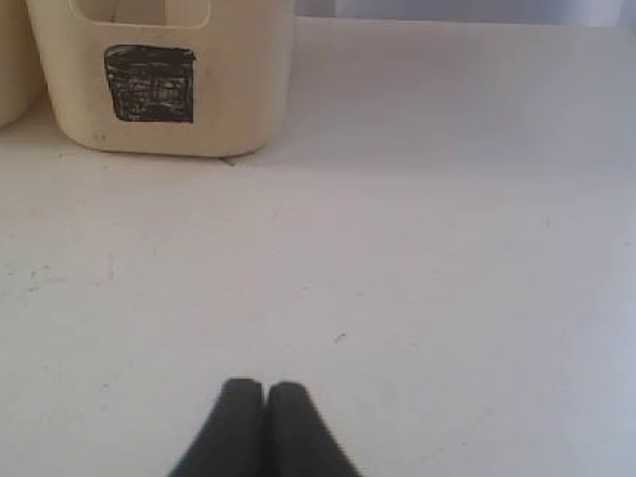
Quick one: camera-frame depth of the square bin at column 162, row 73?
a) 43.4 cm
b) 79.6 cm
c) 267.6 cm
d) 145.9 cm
a)

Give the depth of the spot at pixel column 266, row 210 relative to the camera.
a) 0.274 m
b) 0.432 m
b)

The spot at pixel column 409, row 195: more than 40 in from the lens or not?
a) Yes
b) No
b)

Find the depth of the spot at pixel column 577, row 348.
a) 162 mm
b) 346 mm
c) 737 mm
b)

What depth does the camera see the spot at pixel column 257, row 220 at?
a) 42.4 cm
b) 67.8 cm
a)

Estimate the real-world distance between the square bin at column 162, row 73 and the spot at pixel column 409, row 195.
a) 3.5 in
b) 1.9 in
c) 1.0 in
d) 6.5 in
d)

